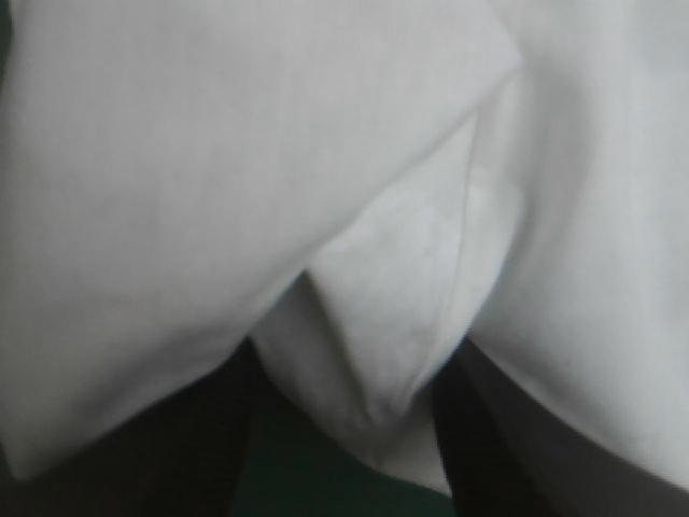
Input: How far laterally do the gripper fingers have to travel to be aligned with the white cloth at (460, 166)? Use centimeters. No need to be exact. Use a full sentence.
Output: For the fingers to line up with the white cloth at (460, 166), the hand should shift 2 centimeters to the right.
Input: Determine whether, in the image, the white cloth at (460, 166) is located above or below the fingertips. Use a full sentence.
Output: In the image, the white cloth at (460, 166) is above the fingertips.
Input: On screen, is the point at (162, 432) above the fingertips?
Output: No.
